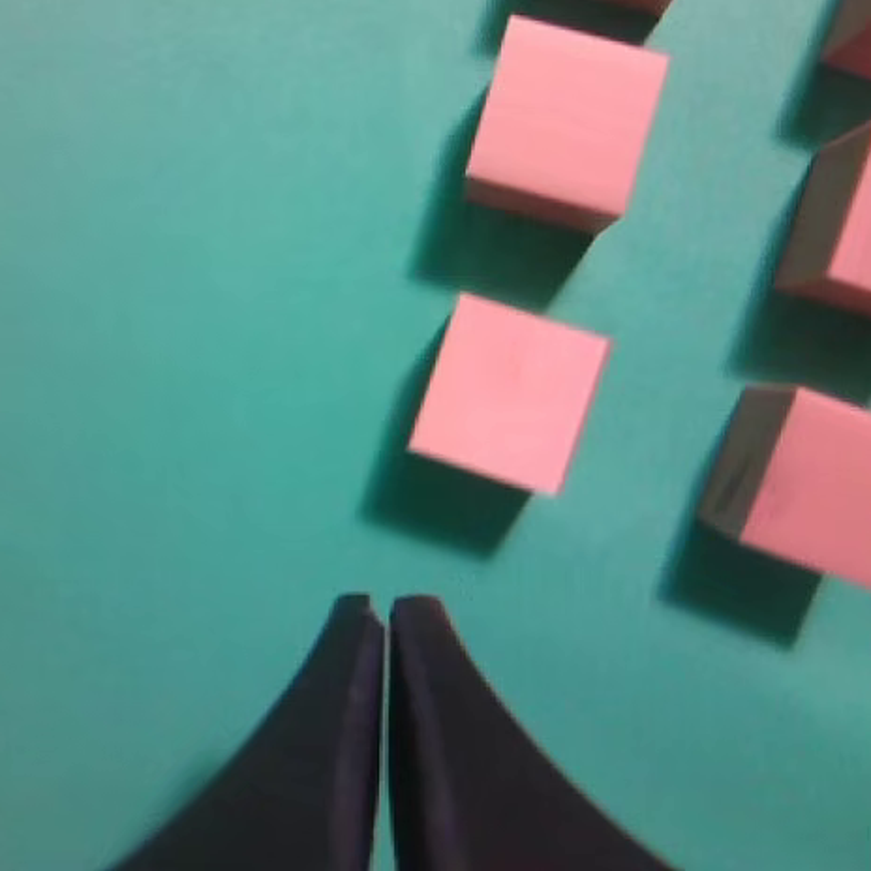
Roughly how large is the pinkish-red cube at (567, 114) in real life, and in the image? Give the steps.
Physical size ~ 3.5 cm
Opposite edges: (539, 217), (590, 36)
Size in the image = sqrt((590 - 539)**2 + (217 - 36)**2) = 188 px
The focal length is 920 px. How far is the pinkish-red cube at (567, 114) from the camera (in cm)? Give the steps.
Distance = focal length * physical size / size in the image = 920 * 3.5 / 188 = 17.1 cm
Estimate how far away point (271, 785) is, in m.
0.076
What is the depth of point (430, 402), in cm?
17.3
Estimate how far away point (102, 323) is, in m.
0.203
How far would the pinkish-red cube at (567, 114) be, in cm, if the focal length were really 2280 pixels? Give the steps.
Distance = focal length * physical size / size in the image = 2280 * 3.5 / 188 = 42.4 cm
